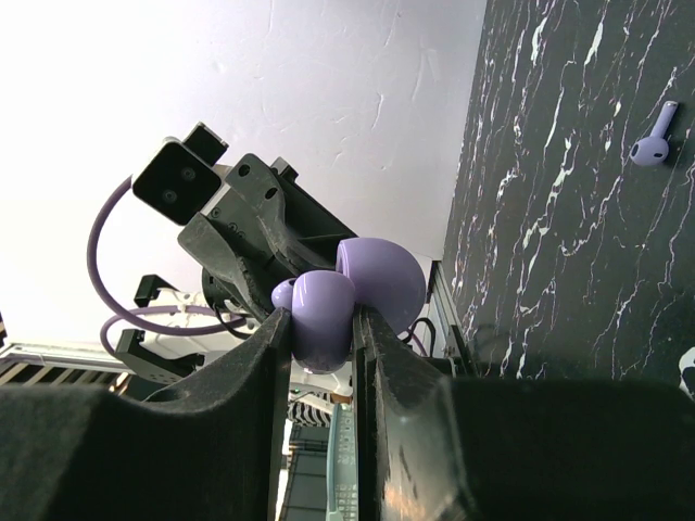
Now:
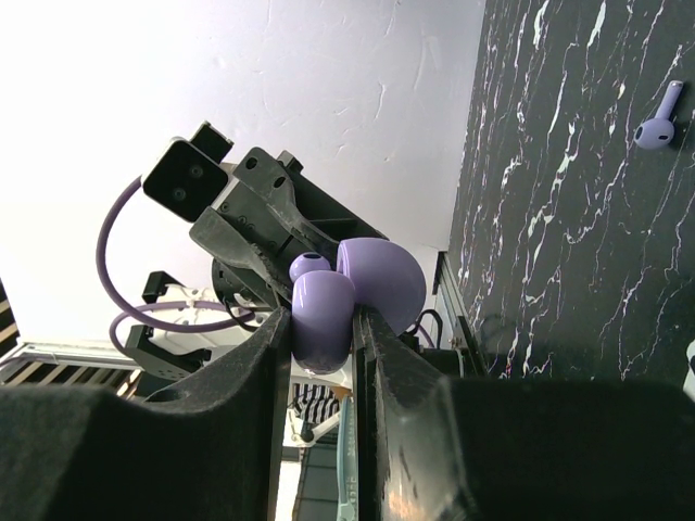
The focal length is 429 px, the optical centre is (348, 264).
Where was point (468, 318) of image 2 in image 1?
[461, 327]
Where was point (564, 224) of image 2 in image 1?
[559, 236]
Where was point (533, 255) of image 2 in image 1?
[528, 266]
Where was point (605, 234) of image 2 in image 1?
[600, 248]
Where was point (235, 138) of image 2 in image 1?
[231, 141]
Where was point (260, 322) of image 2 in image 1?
[252, 327]
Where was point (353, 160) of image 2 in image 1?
[350, 167]
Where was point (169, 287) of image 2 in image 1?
[161, 290]
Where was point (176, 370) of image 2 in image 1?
[168, 375]
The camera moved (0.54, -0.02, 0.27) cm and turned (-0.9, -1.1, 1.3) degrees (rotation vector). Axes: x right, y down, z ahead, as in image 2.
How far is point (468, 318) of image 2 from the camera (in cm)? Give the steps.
Match in image 1: (461, 327)
Lens distortion: small
Without the rotation = (461, 327) rotated by (0.9, 1.1, -1.3) degrees = (471, 318)
Disparity in x = 471 - 468 = 3 px, too small to triangulate
Estimated depth ~ 59.9 cm
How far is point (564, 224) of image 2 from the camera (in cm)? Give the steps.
Match in image 1: (559, 236)
Lens distortion: small
Without the rotation = (559, 236) rotated by (0.9, 1.1, -1.3) degrees = (569, 224)
Disparity in x = 569 - 564 = 5 px, too small to triangulate
Estimated depth ~ 32.3 cm
